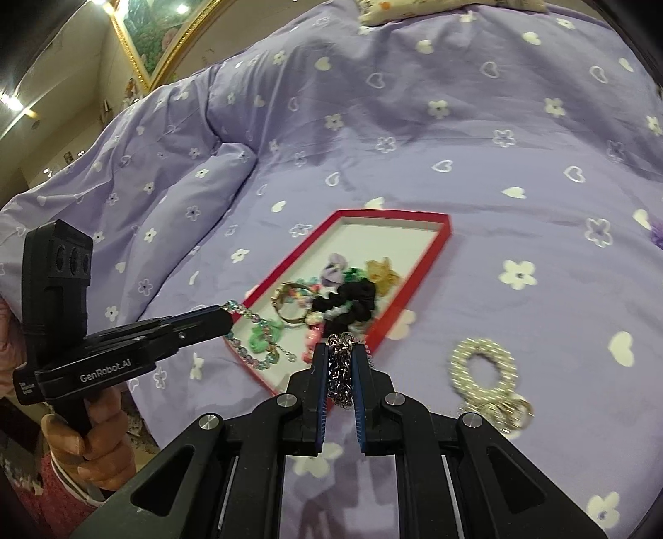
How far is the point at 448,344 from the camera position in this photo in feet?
0.700

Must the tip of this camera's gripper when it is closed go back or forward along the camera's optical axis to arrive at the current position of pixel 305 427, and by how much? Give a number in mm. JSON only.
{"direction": "back", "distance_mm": 58}

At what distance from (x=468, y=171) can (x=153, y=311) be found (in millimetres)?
737

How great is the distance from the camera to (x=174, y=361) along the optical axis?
1.211ft

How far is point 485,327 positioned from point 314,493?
0.206 m

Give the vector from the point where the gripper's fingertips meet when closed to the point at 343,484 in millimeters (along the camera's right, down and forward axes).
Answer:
(4, 111, 18)

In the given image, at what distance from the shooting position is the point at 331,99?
0.474 meters

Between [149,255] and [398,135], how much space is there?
679 millimetres

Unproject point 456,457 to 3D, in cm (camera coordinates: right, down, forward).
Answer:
(3.8, 5.5, 6.1)

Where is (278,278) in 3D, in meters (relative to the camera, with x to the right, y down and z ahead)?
(-0.092, -0.009, 0.391)

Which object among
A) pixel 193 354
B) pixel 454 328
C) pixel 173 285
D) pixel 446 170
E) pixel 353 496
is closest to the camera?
pixel 353 496

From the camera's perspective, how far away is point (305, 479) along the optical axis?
0.157m

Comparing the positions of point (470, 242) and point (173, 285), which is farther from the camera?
point (173, 285)

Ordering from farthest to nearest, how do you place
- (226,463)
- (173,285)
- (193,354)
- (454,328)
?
1. (173,285)
2. (193,354)
3. (454,328)
4. (226,463)

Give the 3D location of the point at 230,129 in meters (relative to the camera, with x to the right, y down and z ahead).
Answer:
(-0.370, -0.537, 0.713)

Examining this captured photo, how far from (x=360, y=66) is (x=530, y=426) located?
63.3 centimetres

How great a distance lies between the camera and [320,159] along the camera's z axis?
563 millimetres

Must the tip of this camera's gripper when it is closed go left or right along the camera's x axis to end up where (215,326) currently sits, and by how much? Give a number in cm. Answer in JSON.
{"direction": "left", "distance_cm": 8.7}

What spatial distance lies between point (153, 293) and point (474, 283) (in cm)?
70.9

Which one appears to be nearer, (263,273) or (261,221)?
(263,273)

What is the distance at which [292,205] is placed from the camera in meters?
0.545

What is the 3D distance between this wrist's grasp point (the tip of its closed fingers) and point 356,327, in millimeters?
140

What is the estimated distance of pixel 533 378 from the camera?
15.4cm

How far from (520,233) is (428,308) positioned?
159 millimetres

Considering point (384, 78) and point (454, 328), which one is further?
point (384, 78)

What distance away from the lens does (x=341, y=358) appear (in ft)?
0.407

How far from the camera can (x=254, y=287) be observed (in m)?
0.406
